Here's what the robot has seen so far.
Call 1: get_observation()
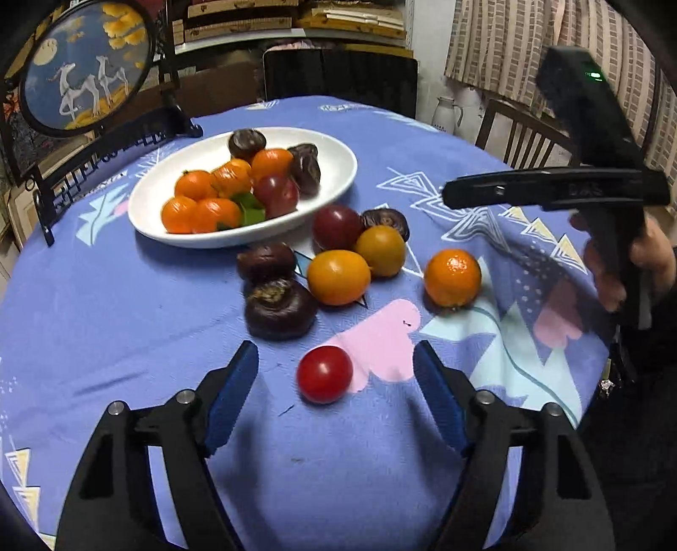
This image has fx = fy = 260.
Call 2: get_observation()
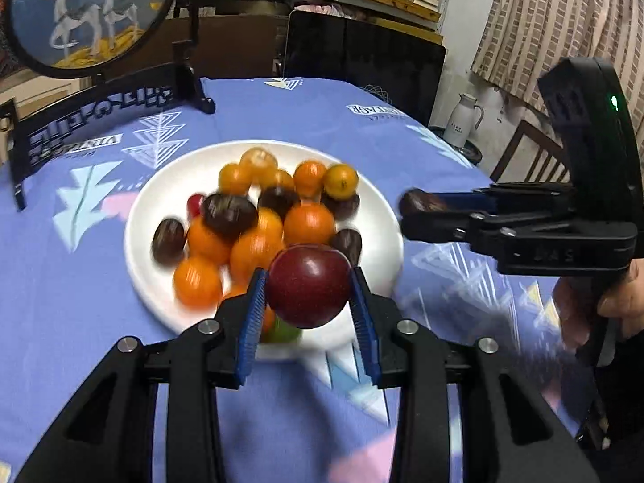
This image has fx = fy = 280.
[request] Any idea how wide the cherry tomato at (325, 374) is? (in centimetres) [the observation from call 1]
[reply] About 3.0 centimeters.
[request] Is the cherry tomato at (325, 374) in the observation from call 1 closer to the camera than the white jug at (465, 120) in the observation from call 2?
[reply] Yes.
